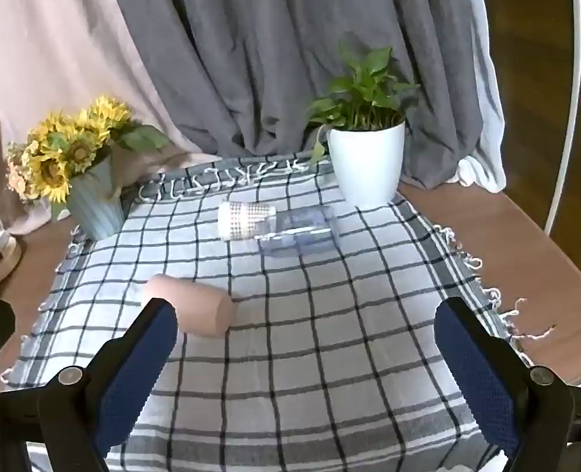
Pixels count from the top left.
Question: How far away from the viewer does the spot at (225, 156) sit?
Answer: The depth is 77 cm.

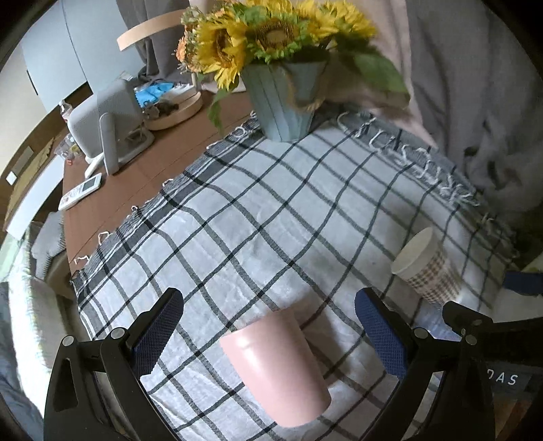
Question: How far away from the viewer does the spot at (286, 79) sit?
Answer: The depth is 23 cm.

